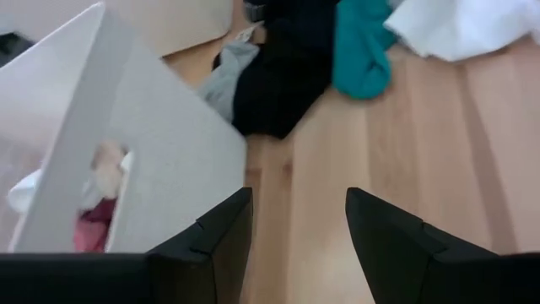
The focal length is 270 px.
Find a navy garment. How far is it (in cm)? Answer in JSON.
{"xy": [283, 80], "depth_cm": 34.5}
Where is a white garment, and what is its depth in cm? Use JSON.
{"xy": [454, 29], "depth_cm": 25.4}
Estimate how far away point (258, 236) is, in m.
0.316
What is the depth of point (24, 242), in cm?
13.7
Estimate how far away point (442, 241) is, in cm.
6.4
